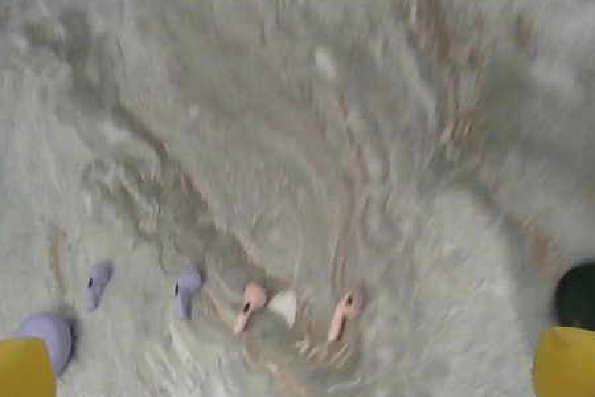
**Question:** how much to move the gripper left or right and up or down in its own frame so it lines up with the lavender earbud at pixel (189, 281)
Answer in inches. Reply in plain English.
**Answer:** Aligning the claw with the lavender earbud at pixel (189, 281) in the tool frame takes 2.6 in left and 5.9 in down.

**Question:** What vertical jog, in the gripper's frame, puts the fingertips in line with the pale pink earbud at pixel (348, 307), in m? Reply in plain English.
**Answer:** For the arm to point straight at the pale pink earbud at pixel (348, 307), its up/down shift in the gripper frame is 0.137 m down.

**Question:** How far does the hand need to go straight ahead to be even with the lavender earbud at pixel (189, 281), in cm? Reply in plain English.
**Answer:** The forward offset of the lavender earbud at pixel (189, 281) from the gripper's fingertips along the gripper's axis is 21.2 cm.

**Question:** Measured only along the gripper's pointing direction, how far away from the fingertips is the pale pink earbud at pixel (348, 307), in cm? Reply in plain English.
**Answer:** For the fingertips to be even with the pale pink earbud at pixel (348, 307), the arm must advance 17.1 cm.

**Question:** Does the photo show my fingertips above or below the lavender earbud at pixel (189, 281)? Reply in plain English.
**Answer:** The fingertips appear below the lavender earbud at pixel (189, 281) in the photo.

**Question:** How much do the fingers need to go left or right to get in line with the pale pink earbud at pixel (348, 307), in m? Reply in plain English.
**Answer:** With respect to the gripper tips, the lateral displacement of the pale pink earbud at pixel (348, 307) is 0.036 m right.

